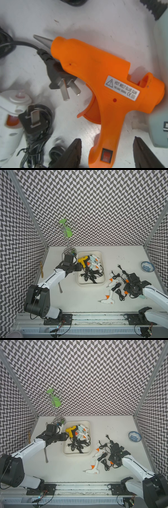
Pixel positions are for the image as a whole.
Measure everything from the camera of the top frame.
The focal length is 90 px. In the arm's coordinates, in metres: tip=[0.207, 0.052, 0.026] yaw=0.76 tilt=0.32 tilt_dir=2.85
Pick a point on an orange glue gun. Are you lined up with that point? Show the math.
Orange glue gun: pixel (105, 81)
Where the gripper would land: (101, 140)
Gap right in the image ~ 0.004 m
Gap up in the image ~ 0.056 m
Image right, in the arm's axes = (cos(yaw), sin(yaw)) = (cos(0.76), sin(0.76)) = (0.725, 0.689)
Image up, in the arm's axes = (-sin(yaw), cos(yaw)) = (-0.689, 0.725)
Move = gap right * image right + gap up * image up = 0.004 * (0.725, 0.689) + 0.056 * (-0.689, 0.725) = (-0.036, 0.043) m
Goal = tip + move = (0.207, 0.052) + (-0.036, 0.043) = (0.171, 0.095) m
Length of the move = sqrt((-0.036)**2 + 0.043**2) = 0.056 m
Lined up (within 0.02 m)? 0.056 >= 0.02, so no
